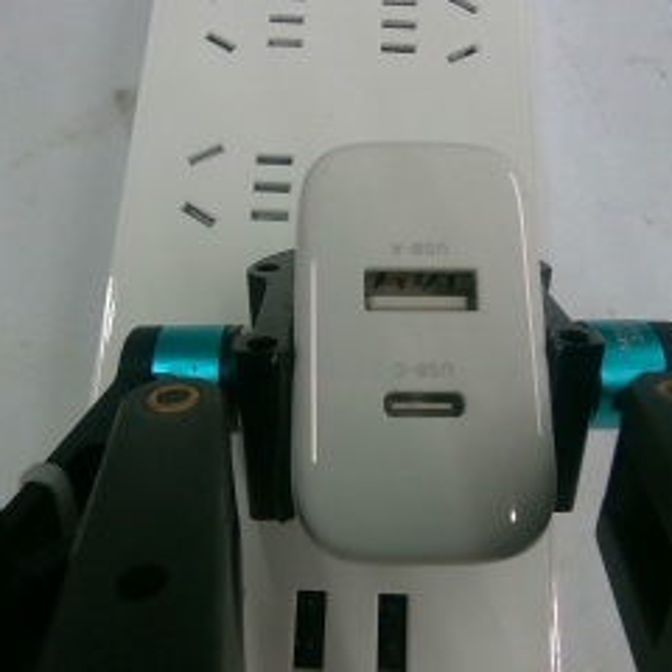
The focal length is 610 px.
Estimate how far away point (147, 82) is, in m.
0.131
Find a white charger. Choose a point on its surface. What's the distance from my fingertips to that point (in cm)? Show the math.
Where the fingertips would meet: pixel (392, 370), depth ≈ 11.2 cm
White charger: pixel (421, 427), depth ≈ 7.6 cm
Forward = object depth - fingertip depth = 7.6 - 11.2 = -3.6 cm
Right of the fingertips ≈ 0.1 cm
Down from the fingertips ≈ 0.5 cm
Total distance = √(forward² + right² + down²) = √((-3.6)² + 0.1² + 0.5²) = 3.6 cm
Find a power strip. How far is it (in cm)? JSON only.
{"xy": [284, 79], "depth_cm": 13.2}
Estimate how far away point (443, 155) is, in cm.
8.8
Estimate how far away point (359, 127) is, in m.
0.129
